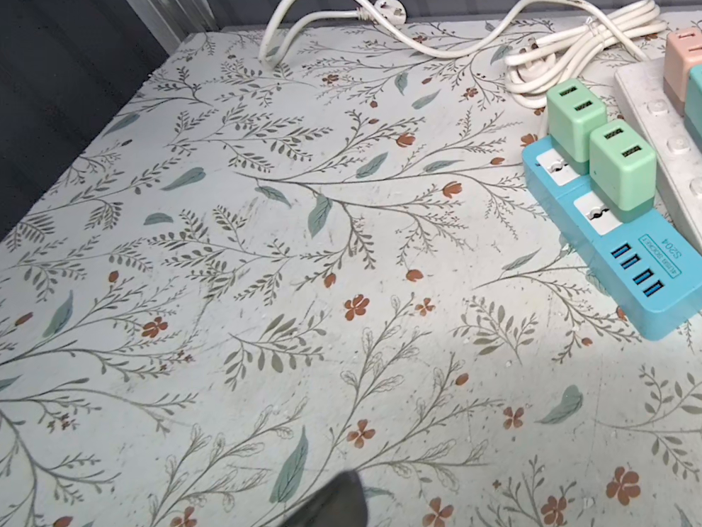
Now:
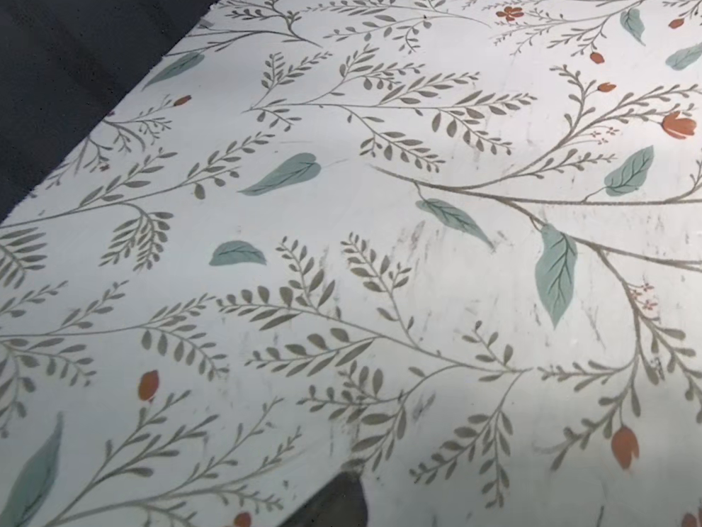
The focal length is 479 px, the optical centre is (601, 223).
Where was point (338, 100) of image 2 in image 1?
[219, 137]
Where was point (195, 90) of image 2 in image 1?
[134, 136]
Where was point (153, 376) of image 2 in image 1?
[115, 273]
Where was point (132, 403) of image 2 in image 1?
[106, 283]
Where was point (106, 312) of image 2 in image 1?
[90, 249]
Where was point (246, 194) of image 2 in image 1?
[163, 190]
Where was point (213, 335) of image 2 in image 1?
[145, 254]
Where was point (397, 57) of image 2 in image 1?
[257, 110]
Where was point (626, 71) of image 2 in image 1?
[387, 111]
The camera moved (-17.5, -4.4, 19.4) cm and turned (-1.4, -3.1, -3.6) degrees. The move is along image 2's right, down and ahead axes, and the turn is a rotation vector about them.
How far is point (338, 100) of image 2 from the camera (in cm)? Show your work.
Same point in image 1: (219, 137)
Lens distortion: small, but non-square pixels can throw off triangulation
Estimated depth ≈ 23.7 cm
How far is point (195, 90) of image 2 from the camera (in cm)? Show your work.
Same point in image 1: (134, 136)
Lens distortion: small, but non-square pixels can throw off triangulation
Estimated depth ≈ 24.6 cm
